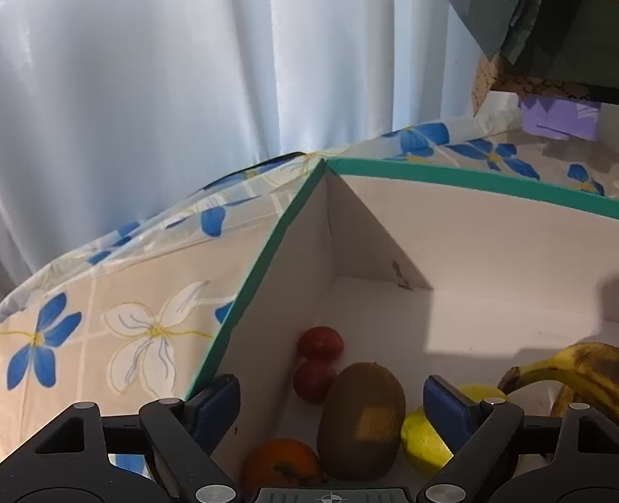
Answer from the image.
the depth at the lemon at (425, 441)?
~16.1 cm
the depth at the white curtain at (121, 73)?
~33.6 cm
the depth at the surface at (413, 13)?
~39.5 cm
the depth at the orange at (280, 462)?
~17.1 cm
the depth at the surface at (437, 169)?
~22.0 cm
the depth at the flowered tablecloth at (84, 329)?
~30.5 cm
